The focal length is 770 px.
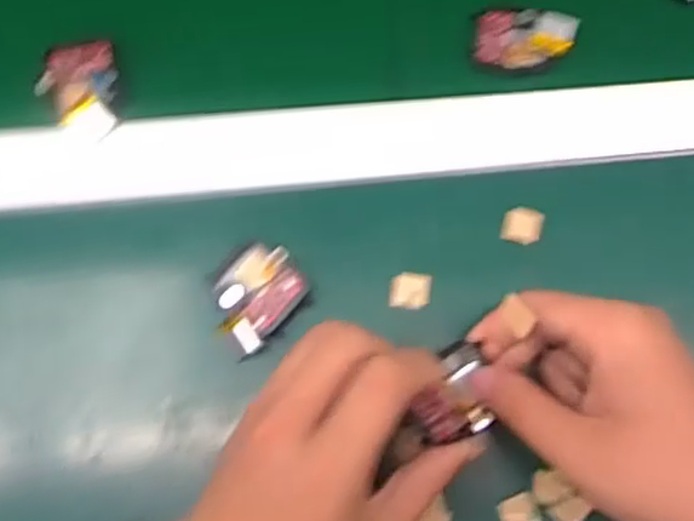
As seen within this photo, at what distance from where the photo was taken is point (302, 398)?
293mm

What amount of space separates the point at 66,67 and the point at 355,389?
250 mm

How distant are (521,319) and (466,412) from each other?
0.057 meters

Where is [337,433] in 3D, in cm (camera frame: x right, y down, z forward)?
(-0.3, 6.3, 28.5)

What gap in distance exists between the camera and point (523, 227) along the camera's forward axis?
390 mm

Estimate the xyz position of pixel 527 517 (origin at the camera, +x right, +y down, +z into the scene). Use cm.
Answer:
(8.6, 12.2, 36.5)

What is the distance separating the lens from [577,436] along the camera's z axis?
305mm

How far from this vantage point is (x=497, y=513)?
14.50 inches

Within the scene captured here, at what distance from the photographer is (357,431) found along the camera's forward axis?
0.937ft

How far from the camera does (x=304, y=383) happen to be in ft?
0.975

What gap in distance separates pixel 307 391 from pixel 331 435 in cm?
1.9

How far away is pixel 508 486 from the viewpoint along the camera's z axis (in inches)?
14.63

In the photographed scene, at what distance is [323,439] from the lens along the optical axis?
0.286 m

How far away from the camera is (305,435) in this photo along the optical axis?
287mm

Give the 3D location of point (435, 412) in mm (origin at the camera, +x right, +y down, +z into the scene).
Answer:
(40, 67, 344)
